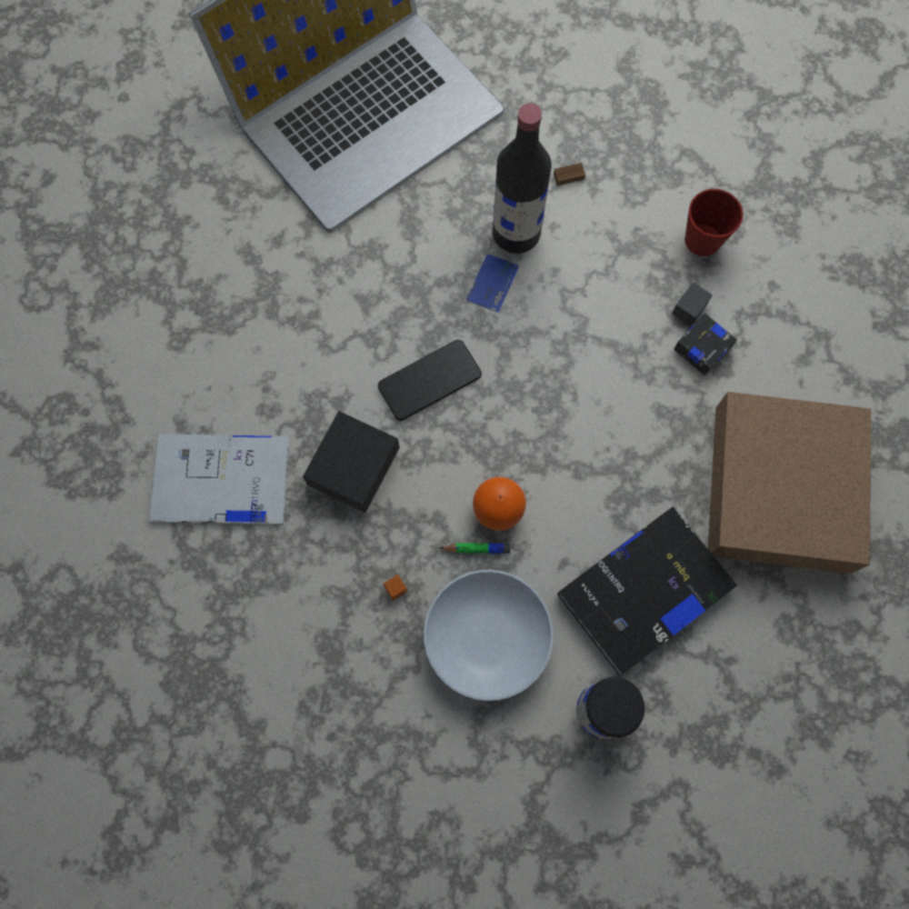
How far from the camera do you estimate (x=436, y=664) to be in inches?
52.41

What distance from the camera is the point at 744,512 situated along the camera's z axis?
1.350 metres

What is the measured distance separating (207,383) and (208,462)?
12.6 centimetres

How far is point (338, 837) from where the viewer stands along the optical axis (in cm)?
130.1

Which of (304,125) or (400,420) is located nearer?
(400,420)

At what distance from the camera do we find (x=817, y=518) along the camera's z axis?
53.02 inches

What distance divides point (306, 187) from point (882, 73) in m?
0.956

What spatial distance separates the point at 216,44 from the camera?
57.34 inches

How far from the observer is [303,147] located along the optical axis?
157.9 centimetres

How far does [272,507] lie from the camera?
1417 millimetres

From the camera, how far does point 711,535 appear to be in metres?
1.393

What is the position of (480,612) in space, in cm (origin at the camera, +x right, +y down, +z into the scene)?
(3.6, 21.8, 137.9)

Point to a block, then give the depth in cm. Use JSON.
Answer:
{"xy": [569, 174], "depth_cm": 156.2}

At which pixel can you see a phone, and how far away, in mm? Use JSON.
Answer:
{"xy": [429, 380], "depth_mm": 1472}

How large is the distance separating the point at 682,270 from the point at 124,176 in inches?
35.01

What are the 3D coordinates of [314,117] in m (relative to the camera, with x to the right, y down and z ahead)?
(-0.225, -0.539, 1.595)

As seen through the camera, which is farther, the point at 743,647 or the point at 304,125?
the point at 304,125

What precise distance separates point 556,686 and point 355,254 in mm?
715

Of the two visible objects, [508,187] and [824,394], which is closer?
[508,187]
